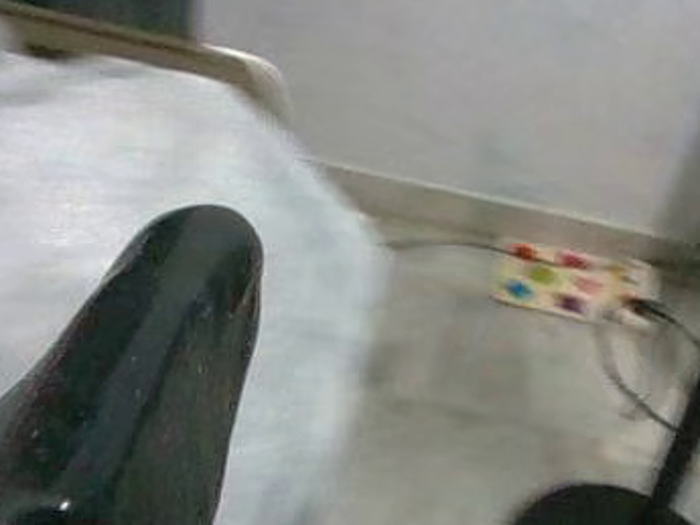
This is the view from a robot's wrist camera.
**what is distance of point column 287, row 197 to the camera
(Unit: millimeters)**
It's roughly 309 mm from the lens.

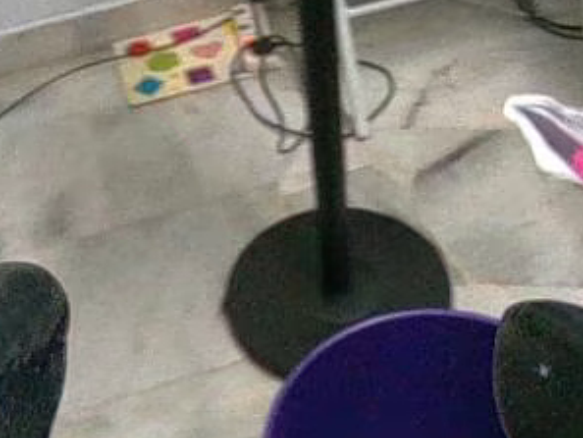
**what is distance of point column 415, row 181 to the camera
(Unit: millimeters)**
It's roughly 1134 mm from the lens.

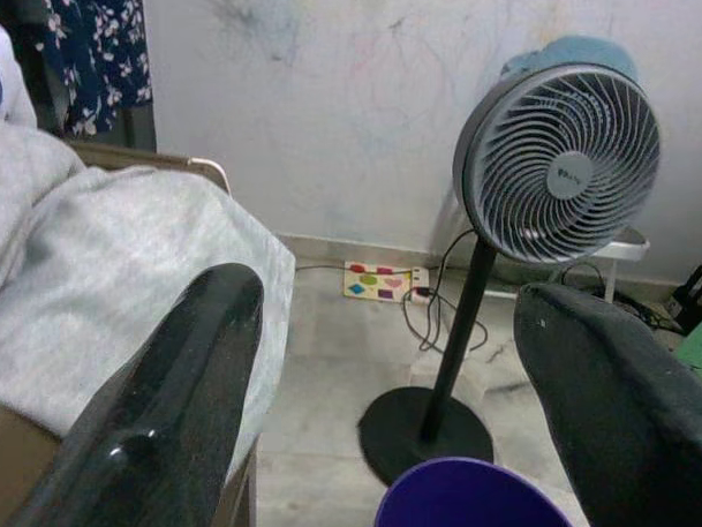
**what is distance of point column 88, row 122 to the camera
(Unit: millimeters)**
It's roughly 789 mm from the lens.

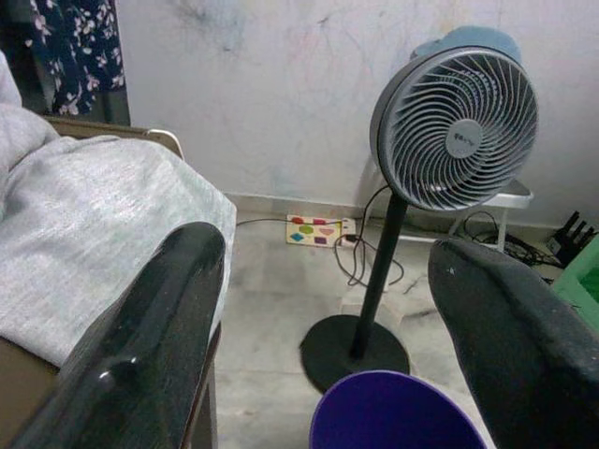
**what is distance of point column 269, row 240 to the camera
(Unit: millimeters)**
It's roughly 1348 mm from the lens.

